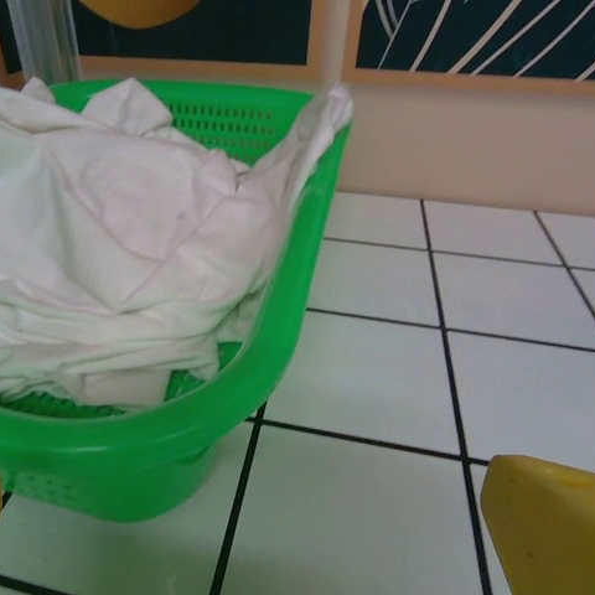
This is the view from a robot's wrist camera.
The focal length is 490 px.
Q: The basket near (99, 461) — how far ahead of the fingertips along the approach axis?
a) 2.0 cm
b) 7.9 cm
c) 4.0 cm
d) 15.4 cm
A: a
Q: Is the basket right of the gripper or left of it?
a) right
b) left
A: b
